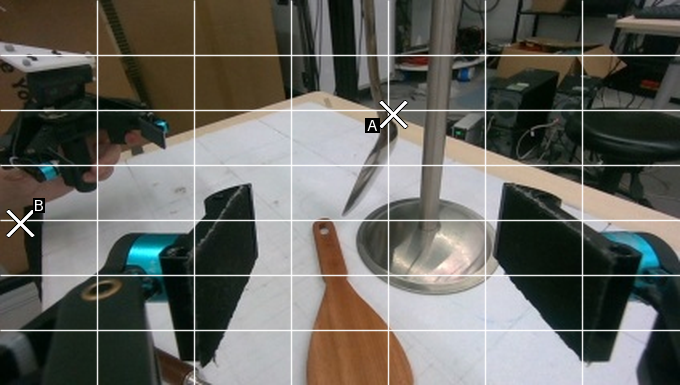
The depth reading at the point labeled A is 233 centimetres.
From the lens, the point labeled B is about 123 centimetres away.
